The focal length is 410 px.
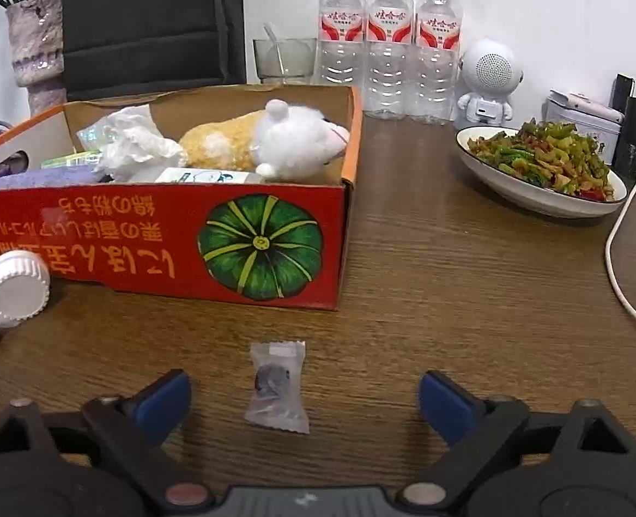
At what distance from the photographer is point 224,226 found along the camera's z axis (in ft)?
0.596

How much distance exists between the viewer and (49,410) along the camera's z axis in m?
0.149

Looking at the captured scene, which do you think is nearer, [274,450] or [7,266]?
[274,450]

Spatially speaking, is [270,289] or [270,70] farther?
[270,70]

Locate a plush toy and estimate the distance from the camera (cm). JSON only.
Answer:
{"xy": [273, 143], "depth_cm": 25.2}

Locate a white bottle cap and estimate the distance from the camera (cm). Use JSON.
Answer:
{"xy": [16, 285], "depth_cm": 17.8}

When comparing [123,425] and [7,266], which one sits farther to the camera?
[7,266]

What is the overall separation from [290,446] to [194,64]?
1.567 feet

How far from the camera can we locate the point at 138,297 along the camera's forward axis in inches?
8.49

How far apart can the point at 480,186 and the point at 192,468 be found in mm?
332

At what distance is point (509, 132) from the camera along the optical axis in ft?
1.350

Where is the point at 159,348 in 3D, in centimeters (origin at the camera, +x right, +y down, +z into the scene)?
(-7.8, 4.4, 18.4)

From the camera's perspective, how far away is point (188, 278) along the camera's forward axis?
20.4 cm

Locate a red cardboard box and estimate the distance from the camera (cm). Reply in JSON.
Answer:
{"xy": [131, 236], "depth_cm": 19.0}

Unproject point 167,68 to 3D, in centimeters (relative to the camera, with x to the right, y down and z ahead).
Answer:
(-19.7, -25.4, 46.9)

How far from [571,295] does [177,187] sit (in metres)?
0.240

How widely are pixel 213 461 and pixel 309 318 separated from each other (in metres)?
0.090

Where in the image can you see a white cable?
[612, 277]

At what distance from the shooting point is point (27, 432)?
6.3cm

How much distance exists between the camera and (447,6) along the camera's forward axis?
43.4 cm

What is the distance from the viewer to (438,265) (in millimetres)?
248
